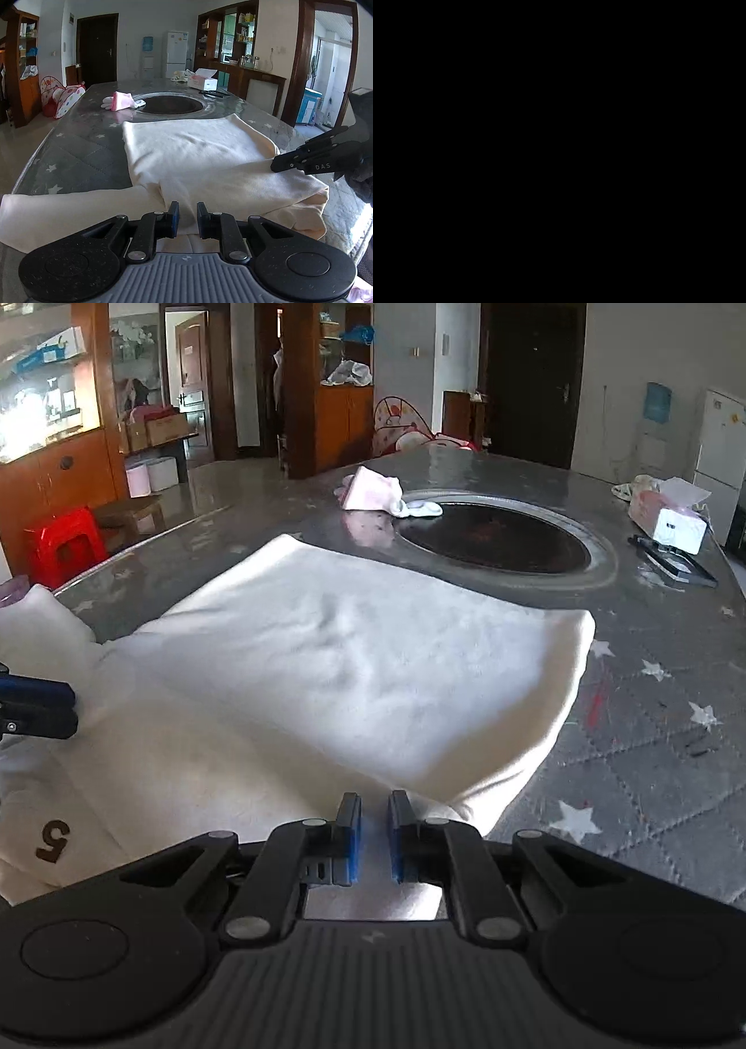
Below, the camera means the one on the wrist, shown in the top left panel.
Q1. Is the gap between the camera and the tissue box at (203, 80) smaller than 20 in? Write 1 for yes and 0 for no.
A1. 0

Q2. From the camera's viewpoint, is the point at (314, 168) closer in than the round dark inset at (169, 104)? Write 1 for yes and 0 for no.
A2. 1

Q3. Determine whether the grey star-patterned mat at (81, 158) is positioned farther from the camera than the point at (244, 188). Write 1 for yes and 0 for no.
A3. 1

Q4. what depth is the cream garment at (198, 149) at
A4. 290 mm

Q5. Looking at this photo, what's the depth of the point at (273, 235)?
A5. 76 mm

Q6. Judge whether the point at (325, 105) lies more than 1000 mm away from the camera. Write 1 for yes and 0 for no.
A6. 1

